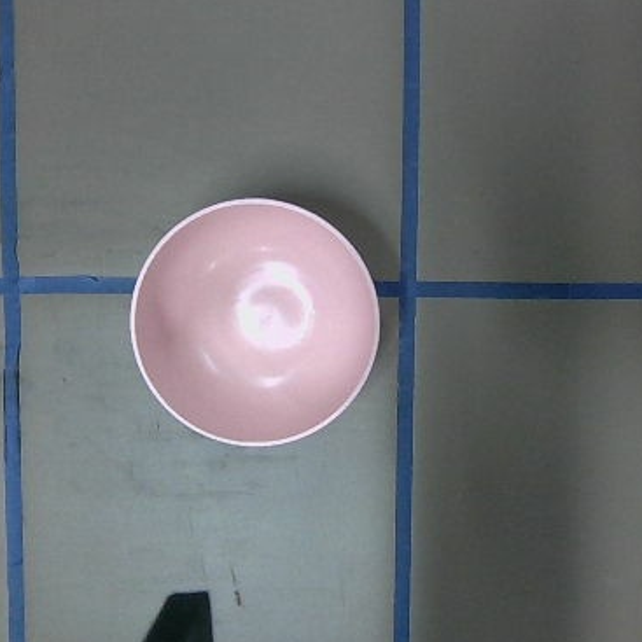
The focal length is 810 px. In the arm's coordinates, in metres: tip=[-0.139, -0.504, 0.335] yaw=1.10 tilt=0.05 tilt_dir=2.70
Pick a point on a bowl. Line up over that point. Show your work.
Bowl: at (254, 322)
Where the gripper would land: (411, 377)
Gap right in the picture: about -0.093 m
Gap up in the picture: about 0.036 m
Picture right, in the arm's axes = (cos(yaw), sin(yaw)) = (cos(1.10), sin(1.10)) = (0.454, 0.891)
Picture up, in the arm's axes = (-sin(yaw), cos(yaw)) = (-0.891, 0.454)
Move = gap right * picture right + gap up * picture up = -0.093 * (0.454, 0.891) + 0.036 * (-0.891, 0.454) = (-0.074, -0.067) m
Goal = tip + move = (-0.139, -0.504) + (-0.074, -0.067) = (-0.213, -0.571) m
Length of the move = sqrt((-0.074)^2 + (-0.067)^2) = 0.100 m
Lined up to begin with (within 0.02 m)? 0.100 >= 0.02, so no
